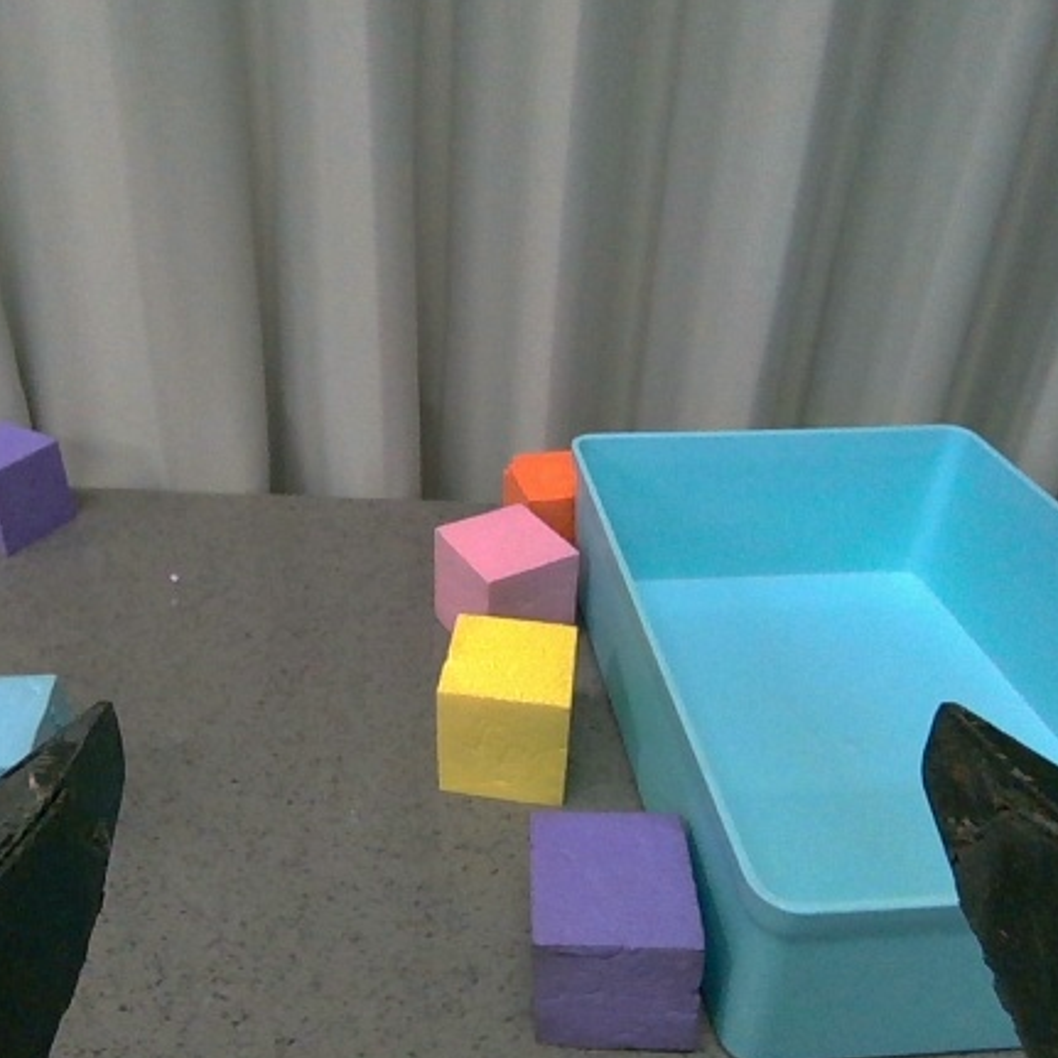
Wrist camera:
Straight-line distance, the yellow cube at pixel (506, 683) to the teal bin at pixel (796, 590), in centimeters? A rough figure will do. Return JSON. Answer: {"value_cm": 26}
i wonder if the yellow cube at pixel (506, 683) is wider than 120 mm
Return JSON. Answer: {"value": false}
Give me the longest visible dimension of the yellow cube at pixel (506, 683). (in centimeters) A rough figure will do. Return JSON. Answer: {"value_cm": 8}
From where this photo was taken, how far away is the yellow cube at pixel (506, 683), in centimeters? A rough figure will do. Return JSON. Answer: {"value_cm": 44}
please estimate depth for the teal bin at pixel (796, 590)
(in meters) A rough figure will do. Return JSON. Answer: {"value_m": 0.61}
